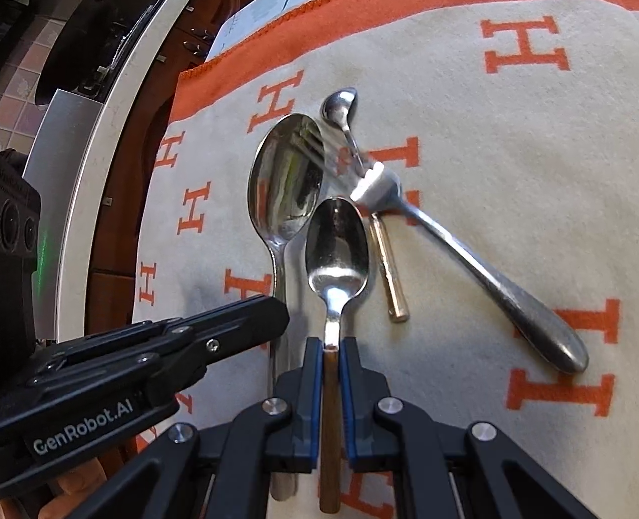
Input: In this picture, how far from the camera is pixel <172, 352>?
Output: Its depth is about 9.2 centimeters.
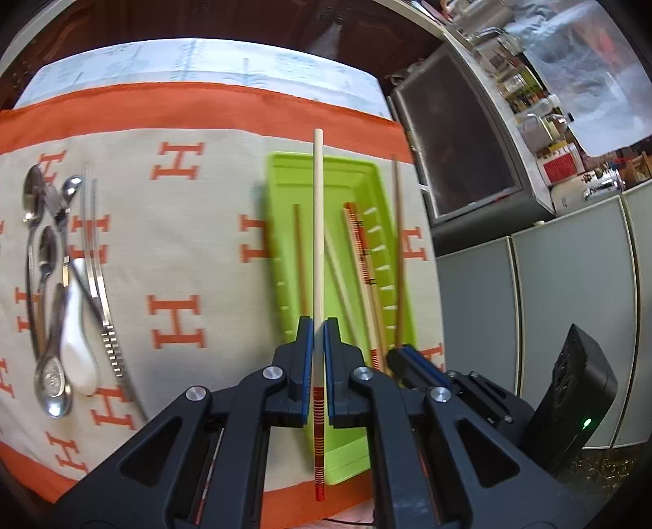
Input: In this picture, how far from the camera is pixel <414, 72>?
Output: Its depth is about 68.5 centimeters.
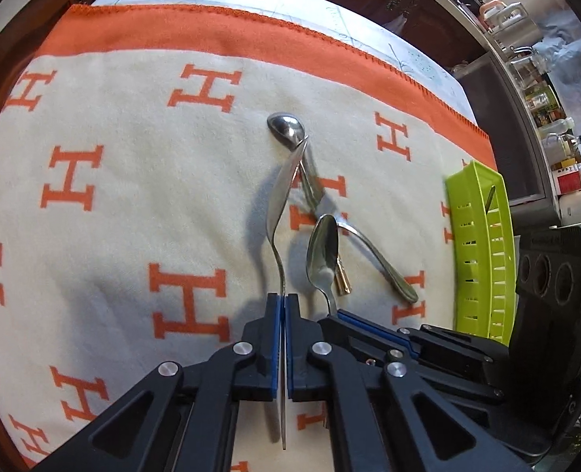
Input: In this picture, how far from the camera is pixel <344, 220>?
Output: Its depth is about 17.1 centimeters.
